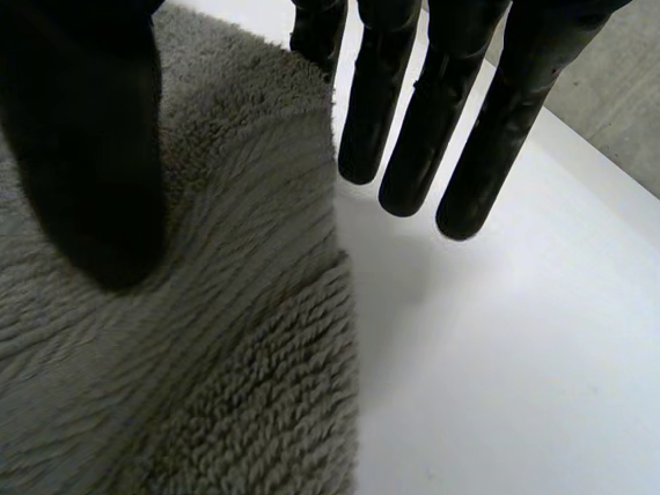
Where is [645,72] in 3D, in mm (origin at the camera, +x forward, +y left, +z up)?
(463, -315, 175)

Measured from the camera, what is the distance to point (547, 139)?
42.7 cm

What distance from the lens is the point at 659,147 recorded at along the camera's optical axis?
46.1 cm

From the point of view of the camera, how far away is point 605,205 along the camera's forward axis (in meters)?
0.361

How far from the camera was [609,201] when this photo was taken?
1.221 feet

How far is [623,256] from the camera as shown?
0.305 m

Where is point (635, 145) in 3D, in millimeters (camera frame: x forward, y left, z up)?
(475, -313, 105)

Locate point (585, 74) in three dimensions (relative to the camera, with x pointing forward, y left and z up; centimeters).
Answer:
(50.1, -27.7, 18.8)

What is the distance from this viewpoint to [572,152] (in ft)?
1.425

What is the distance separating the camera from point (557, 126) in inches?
18.98

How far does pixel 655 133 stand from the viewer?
0.462 meters

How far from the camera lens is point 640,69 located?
46.5 cm
